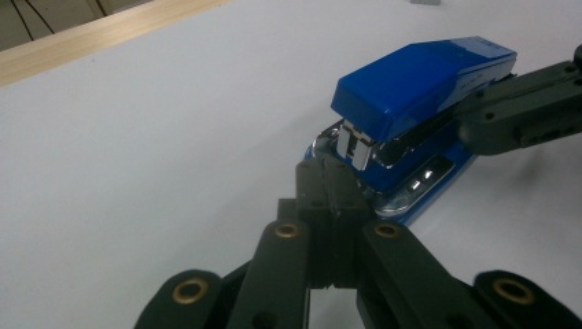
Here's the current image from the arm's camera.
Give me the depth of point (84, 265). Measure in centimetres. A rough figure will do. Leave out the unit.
12
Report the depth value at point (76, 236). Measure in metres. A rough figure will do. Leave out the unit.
0.13
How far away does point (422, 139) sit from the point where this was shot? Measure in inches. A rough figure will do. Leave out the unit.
5
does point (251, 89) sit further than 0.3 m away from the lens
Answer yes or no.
no
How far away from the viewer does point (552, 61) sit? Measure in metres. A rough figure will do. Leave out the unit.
0.20
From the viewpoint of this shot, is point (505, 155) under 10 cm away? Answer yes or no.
no
